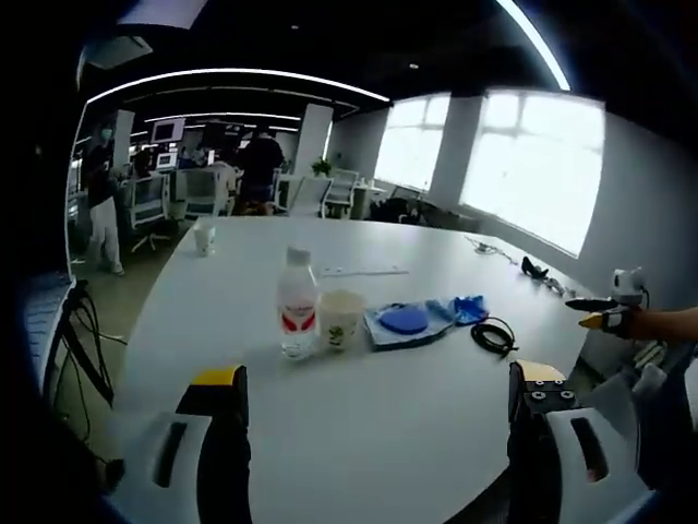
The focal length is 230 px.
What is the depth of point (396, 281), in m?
0.662
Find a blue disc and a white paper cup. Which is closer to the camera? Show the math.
Blue disc: at (406, 321), depth ≈ 46.4 cm
White paper cup: at (340, 308), depth ≈ 35.5 cm
Comparison: 35.5 < 46.4
Closer to the camera: white paper cup
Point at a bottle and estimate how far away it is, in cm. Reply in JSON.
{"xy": [297, 292], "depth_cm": 28.0}
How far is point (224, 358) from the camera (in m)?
0.282
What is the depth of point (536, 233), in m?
2.013
